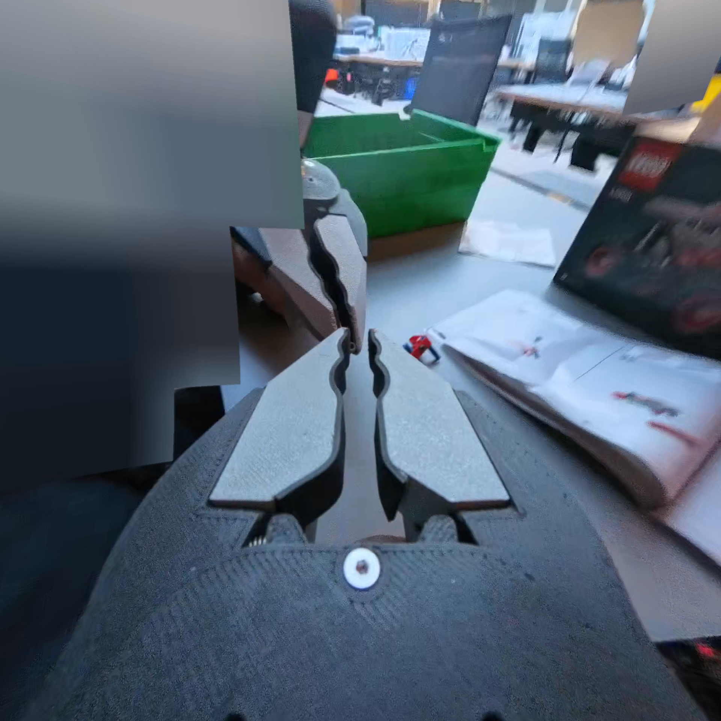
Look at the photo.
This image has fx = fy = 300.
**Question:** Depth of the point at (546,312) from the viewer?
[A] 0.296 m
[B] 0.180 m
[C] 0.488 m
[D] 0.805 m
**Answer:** A

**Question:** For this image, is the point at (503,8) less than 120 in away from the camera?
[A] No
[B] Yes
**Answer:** A

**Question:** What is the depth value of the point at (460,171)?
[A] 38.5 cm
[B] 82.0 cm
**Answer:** A

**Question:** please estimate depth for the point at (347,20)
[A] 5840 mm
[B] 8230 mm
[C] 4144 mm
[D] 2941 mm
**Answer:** C

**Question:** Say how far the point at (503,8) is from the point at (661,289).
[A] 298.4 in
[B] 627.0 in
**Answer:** A

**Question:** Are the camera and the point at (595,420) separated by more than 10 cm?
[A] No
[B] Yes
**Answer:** B

